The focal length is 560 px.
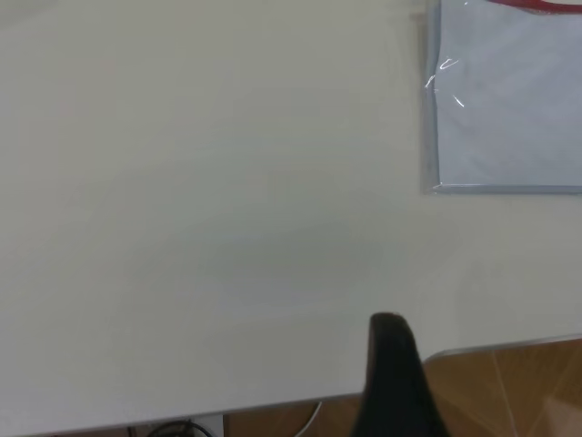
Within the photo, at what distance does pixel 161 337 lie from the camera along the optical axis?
45.7 cm

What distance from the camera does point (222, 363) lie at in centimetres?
44.5

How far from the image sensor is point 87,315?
46.7cm

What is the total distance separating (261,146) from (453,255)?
0.684ft

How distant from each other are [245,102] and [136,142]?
0.116m

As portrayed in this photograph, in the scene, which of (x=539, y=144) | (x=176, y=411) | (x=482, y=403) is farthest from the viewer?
(x=482, y=403)

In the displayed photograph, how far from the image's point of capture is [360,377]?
436 mm

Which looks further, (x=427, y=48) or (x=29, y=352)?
(x=427, y=48)

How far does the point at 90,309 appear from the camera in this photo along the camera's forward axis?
18.48 inches

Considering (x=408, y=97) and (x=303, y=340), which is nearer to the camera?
(x=303, y=340)

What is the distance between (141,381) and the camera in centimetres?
44.0

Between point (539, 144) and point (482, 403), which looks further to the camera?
point (482, 403)

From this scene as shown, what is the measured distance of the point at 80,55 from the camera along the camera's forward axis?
0.606 m

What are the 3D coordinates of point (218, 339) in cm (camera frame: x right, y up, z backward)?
(-6.4, -9.3, -45.5)

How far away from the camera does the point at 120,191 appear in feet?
1.719

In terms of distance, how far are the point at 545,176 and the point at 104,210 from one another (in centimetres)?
41.0

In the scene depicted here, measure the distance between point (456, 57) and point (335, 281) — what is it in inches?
11.07

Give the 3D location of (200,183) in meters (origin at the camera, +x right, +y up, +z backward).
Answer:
(-0.091, 0.039, -0.526)

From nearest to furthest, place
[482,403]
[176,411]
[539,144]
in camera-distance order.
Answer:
1. [176,411]
2. [539,144]
3. [482,403]

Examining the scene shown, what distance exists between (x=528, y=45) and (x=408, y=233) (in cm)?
26.1

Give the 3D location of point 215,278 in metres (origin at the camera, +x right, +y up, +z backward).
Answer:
(-0.071, -0.046, -0.480)

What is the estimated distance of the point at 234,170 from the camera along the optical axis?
1.748ft

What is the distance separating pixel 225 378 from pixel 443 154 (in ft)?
0.949
